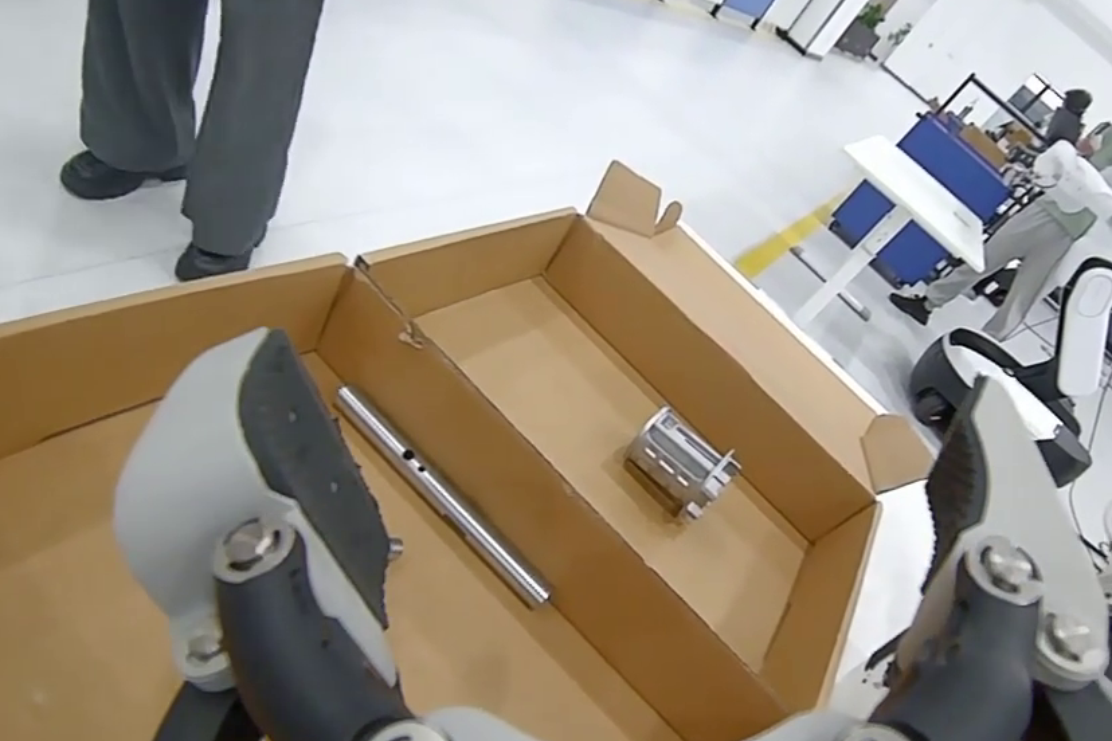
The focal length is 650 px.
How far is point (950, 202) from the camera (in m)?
2.49
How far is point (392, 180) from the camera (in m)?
1.64
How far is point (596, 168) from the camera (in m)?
2.40
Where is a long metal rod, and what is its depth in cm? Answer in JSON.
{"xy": [356, 408], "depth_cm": 33.0}
